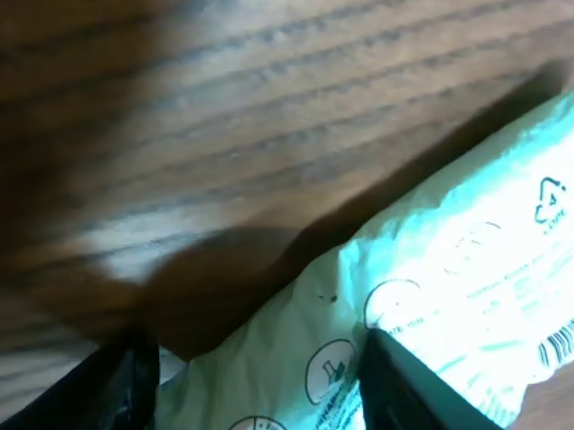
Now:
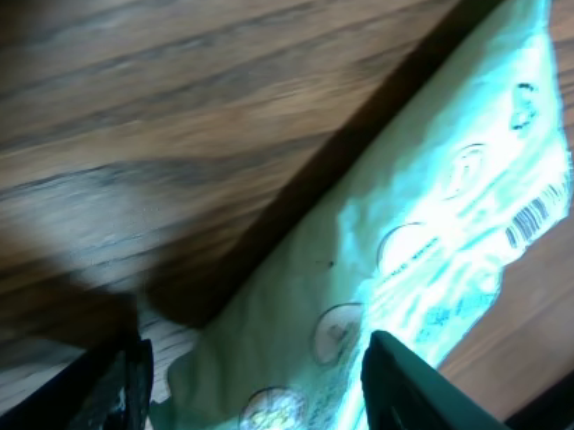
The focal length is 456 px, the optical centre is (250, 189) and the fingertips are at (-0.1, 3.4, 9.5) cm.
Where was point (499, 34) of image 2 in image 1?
[535, 127]
